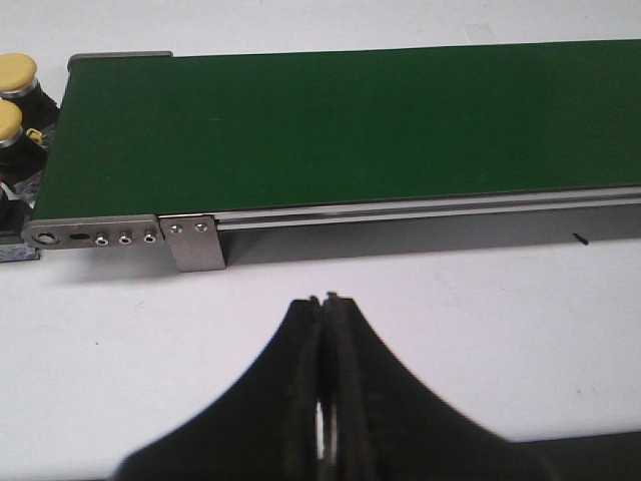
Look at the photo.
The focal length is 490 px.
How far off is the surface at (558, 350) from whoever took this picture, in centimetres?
Approx. 34.1 centimetres.

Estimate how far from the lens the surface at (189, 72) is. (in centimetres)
Approx. 38.0 centimetres.

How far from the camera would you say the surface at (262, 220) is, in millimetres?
Approx. 321 millimetres.

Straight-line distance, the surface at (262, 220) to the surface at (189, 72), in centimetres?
Approx. 14.3 centimetres.

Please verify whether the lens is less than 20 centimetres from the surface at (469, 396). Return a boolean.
False

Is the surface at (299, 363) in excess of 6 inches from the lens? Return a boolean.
False

